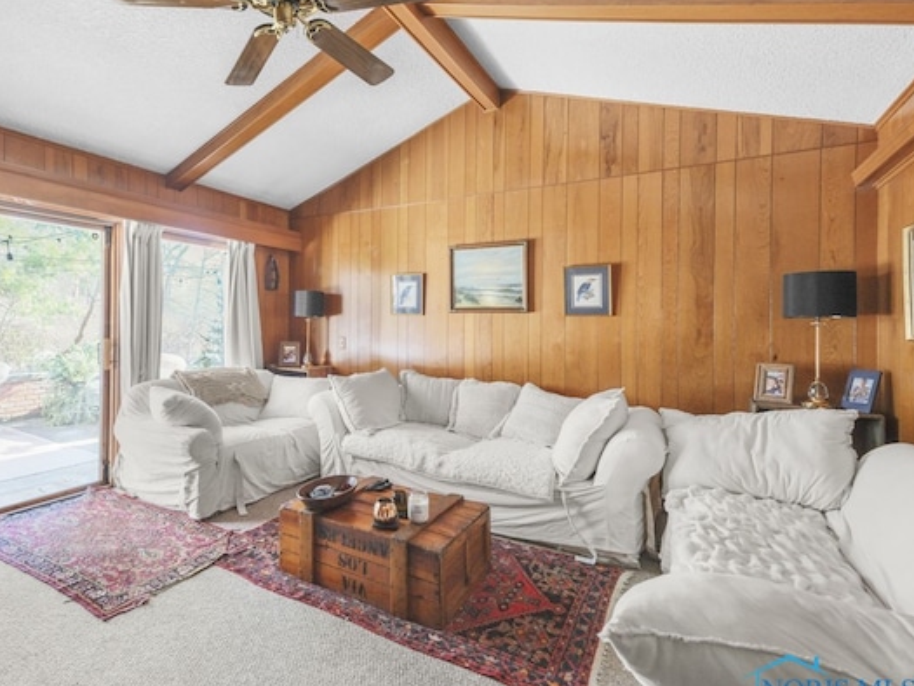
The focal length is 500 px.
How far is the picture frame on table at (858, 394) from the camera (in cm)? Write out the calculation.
Endpoints: (870, 369), (859, 413)
True size ≈ 25.1 cm
Apparent size = √((870 - 859)² + (413 - 369)²) = 45 px
Depth = focal length · true size / apparent size = 500 · 25.1 / 45 = 278.9 cm
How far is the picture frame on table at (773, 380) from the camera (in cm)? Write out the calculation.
Endpoints: (773, 362), (773, 403)
True size ≈ 25.3 cm
Apparent size = 403 - 362 = 41 px
Depth = focal length · true size / apparent size = 500 · 25.3 / 41 = 308.5 cm
